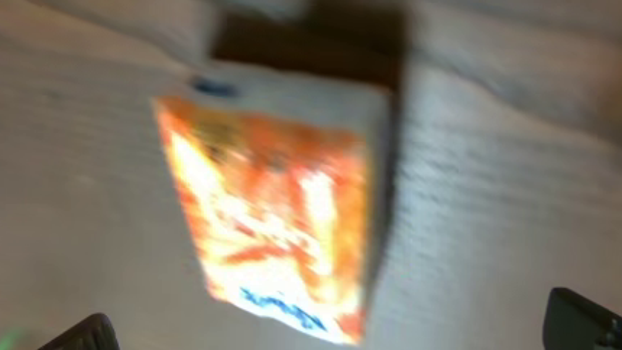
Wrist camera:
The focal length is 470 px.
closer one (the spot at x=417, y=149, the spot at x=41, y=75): the spot at x=417, y=149
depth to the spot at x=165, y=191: 16.8 cm
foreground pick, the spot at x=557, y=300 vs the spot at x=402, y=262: the spot at x=557, y=300
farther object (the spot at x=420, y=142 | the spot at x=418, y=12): the spot at x=420, y=142
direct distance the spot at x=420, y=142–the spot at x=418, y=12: 3.4 cm
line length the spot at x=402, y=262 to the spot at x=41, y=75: 13.2 cm
